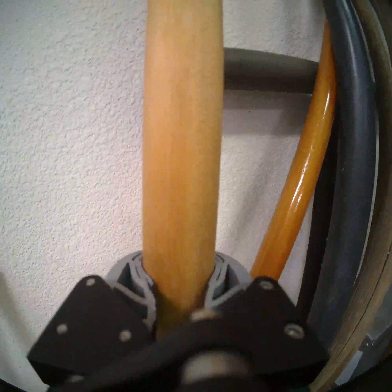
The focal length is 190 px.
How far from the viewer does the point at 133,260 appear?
9.5 centimetres

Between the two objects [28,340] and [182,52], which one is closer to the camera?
[182,52]

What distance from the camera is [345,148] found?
13.9cm

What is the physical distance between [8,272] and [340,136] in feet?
1.148

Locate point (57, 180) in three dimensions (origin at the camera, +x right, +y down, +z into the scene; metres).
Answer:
(-0.130, -0.015, 0.163)

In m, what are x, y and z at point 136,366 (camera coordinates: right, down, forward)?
(-0.014, 0.042, 0.041)

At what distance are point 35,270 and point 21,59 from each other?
214 mm

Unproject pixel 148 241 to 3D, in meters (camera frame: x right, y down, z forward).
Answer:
(-0.021, 0.020, 0.085)

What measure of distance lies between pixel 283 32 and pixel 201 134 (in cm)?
22.5

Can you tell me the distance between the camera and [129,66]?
15.7 centimetres

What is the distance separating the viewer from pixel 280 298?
0.072 meters

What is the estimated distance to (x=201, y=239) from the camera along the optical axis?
0.273ft

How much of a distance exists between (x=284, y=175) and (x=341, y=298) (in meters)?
0.146

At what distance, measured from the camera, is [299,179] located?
0.476 feet

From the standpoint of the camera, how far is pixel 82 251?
0.187 meters

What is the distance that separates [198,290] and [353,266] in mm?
138

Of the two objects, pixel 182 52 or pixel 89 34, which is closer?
pixel 182 52

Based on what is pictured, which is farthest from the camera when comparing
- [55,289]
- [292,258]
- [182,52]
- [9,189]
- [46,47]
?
[292,258]

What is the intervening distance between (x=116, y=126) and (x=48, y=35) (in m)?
0.107

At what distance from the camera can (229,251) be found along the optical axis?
0.800 ft

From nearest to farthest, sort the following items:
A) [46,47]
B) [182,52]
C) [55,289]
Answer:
[182,52] → [46,47] → [55,289]

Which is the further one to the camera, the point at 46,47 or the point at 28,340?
the point at 28,340

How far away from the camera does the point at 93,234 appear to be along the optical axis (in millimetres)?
186
